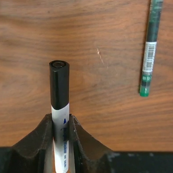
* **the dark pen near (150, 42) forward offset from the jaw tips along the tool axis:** 6.5 centimetres
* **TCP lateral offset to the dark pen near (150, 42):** 8.5 centimetres right
